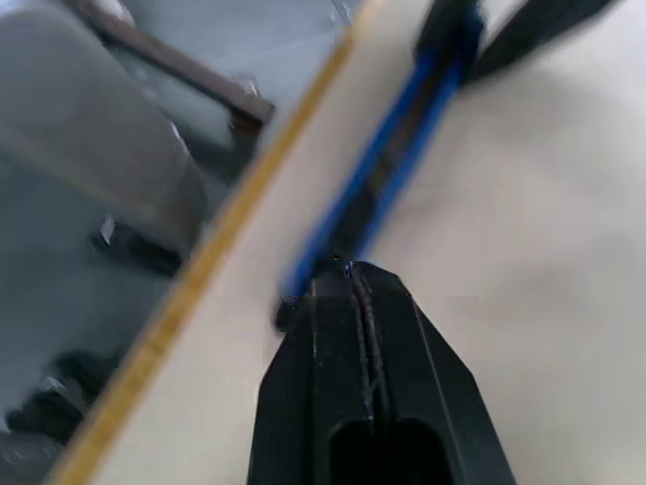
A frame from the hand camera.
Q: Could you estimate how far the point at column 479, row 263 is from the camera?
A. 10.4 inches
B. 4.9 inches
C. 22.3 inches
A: B
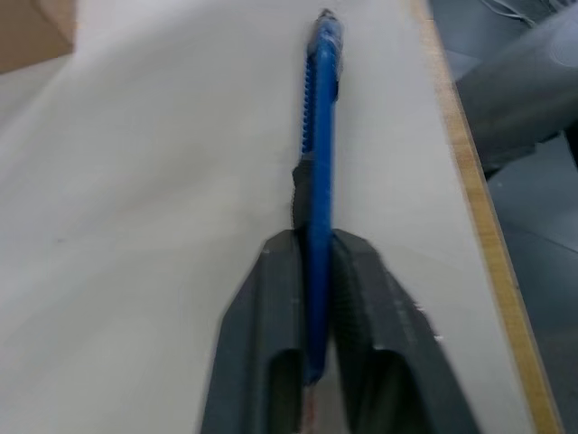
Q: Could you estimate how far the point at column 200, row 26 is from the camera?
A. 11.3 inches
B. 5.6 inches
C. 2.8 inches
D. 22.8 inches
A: B
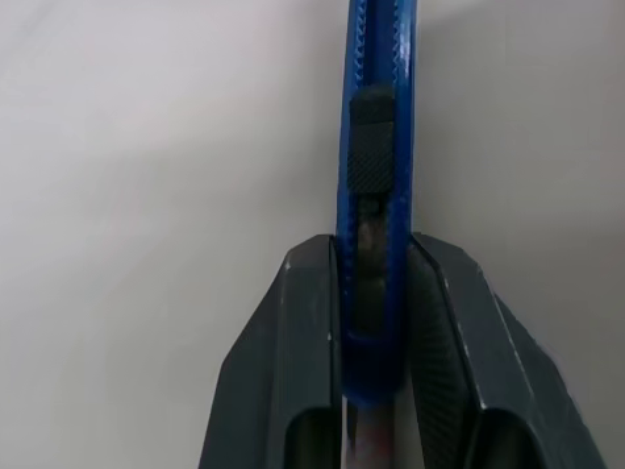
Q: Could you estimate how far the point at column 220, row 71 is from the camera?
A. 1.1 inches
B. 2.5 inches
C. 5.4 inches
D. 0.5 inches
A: C
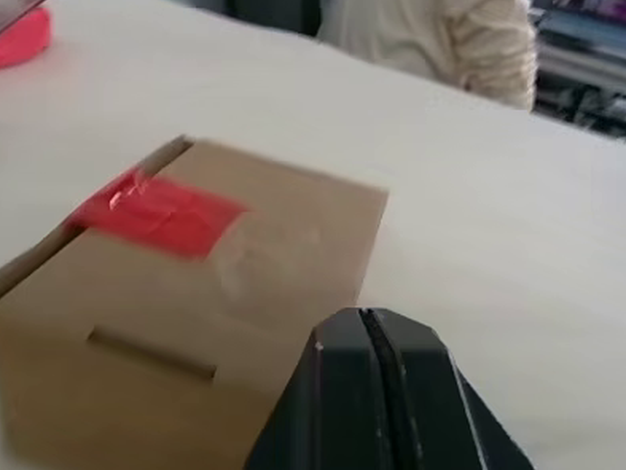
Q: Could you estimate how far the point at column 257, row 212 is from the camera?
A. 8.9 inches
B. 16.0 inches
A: A
